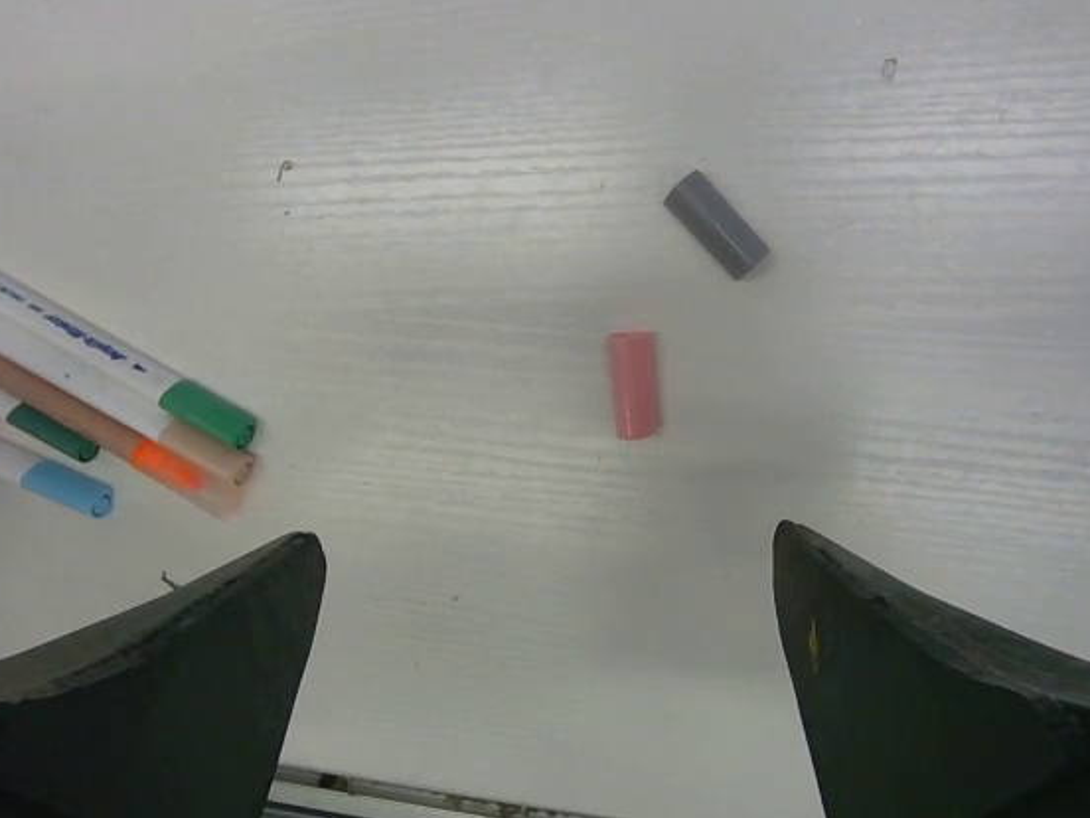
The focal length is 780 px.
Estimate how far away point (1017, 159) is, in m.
0.198
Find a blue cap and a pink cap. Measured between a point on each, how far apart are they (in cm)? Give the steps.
Blue cap: pixel (48, 479), depth ≈ 28.5 cm
Pink cap: pixel (632, 350), depth ≈ 22.6 cm
Difference across the image ≈ 21.5 cm
Depth difference = 28.5 - 22.6 = 5.9 cm
Straight-line distance = √(difference across the image² + depth difference²) = √(21.5² + 5.9²) = 22.3 cm
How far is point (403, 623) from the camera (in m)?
0.272
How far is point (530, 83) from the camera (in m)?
0.220
